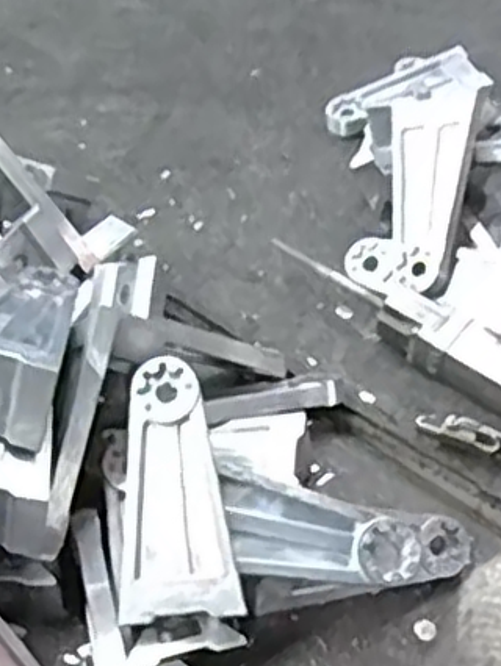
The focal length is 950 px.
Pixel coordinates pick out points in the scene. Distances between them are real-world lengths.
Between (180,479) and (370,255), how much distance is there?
0.20m

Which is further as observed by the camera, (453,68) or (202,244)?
(453,68)

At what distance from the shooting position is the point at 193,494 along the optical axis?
0.34 metres

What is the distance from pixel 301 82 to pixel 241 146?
0.08 m

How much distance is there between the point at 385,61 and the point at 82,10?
0.21m

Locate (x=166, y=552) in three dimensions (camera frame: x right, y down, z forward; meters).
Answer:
(-0.029, 0.077, 0.329)

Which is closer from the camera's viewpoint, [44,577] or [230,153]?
[44,577]

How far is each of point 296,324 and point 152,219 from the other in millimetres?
105

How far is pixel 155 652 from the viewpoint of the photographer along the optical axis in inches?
12.77

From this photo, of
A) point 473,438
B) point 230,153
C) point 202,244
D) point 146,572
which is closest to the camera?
point 146,572

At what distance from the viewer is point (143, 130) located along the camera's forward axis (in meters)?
0.58

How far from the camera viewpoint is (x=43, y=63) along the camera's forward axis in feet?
2.03

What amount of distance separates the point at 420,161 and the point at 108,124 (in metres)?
0.20

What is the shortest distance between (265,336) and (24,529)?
0.576ft

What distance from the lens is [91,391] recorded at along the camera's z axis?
351 mm

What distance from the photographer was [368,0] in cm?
70.8

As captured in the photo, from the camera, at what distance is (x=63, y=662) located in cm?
34.9

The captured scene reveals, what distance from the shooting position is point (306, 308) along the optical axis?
48.3 cm

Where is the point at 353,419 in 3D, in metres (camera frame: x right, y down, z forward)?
(0.047, 0.040, 0.438)

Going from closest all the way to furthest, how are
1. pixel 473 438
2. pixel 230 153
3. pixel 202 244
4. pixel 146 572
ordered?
1. pixel 146 572
2. pixel 473 438
3. pixel 202 244
4. pixel 230 153

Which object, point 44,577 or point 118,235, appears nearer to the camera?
point 44,577

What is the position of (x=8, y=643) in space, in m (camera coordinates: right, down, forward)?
(-0.083, 0.106, 0.314)

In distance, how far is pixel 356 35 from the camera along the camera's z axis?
67.2 cm
